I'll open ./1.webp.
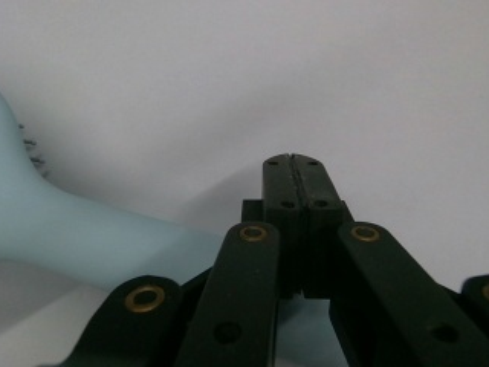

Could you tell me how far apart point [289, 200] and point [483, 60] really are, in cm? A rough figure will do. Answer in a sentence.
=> I'd say 14 cm.
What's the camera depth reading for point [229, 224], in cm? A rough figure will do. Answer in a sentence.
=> I'd say 12 cm.
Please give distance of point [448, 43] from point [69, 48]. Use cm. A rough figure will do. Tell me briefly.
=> Around 17 cm.
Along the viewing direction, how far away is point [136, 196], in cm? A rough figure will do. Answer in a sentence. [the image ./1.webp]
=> It's 12 cm away.
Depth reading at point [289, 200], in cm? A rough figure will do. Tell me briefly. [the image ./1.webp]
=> Close to 8 cm.
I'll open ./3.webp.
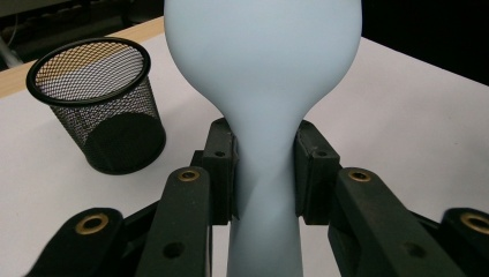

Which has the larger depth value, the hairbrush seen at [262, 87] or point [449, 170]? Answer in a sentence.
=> Point [449, 170] is further away.
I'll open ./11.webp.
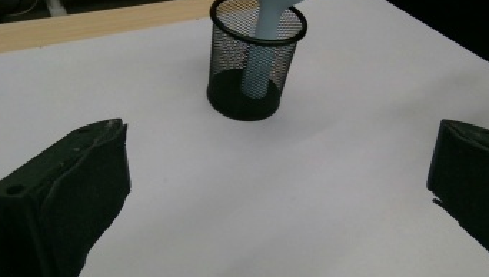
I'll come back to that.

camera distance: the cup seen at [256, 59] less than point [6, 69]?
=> Yes.
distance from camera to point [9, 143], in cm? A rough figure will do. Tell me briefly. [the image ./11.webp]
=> Around 27 cm.
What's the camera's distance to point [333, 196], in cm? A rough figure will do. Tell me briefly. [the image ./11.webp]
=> About 28 cm from the camera.
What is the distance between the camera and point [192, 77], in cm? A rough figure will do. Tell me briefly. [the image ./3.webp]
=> Close to 9 cm.
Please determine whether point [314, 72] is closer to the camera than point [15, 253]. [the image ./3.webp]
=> Yes.
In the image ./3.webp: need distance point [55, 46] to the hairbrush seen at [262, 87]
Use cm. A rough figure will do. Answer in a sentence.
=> The distance is about 183 cm.
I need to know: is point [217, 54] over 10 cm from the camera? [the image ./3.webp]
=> No.
